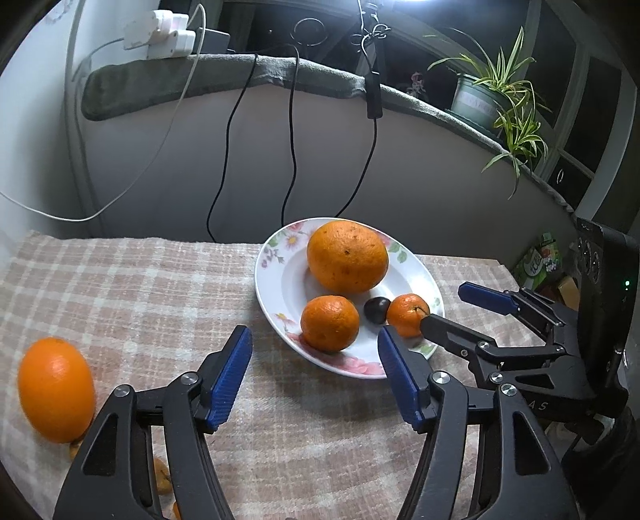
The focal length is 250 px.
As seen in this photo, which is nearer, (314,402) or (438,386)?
(438,386)

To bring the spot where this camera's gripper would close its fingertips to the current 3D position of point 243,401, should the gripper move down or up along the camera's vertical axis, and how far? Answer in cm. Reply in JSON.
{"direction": "down", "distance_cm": 5.9}

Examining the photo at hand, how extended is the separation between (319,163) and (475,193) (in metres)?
0.332

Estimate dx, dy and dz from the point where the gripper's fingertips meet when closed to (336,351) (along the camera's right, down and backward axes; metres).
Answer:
(0.015, 0.026, -0.038)

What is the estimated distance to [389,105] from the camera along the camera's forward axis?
0.934ft

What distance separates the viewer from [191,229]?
0.385 metres

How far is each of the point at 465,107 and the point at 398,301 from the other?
46.1 cm

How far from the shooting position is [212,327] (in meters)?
0.180

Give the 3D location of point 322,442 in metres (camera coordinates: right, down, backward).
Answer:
(0.005, 0.121, -0.137)

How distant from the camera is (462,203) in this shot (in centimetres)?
42.8

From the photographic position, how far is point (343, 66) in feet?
2.560

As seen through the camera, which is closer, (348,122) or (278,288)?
(278,288)

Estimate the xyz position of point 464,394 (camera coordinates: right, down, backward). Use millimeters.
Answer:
(46, 40, -58)

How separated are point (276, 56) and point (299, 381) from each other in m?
0.376

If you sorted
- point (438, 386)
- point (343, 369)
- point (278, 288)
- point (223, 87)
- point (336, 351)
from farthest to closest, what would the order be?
point (223, 87), point (278, 288), point (336, 351), point (343, 369), point (438, 386)

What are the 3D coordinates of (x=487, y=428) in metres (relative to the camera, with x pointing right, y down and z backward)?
(0.055, 0.052, -0.051)

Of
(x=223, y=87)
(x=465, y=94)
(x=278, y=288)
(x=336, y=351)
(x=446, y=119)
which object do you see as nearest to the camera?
(x=336, y=351)

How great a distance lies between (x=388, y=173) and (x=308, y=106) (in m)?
0.168

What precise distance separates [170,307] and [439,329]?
8.11 inches

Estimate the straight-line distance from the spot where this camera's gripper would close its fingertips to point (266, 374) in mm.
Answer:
67

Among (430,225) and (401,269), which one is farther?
(430,225)

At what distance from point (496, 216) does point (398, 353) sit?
0.575 meters

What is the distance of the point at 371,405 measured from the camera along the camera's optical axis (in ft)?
0.539

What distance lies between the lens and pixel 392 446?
0.463ft

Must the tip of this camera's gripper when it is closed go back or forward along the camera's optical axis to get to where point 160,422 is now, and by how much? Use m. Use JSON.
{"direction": "back", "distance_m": 0.073}

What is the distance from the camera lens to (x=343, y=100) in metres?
0.276

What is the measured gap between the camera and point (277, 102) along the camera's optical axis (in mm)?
266
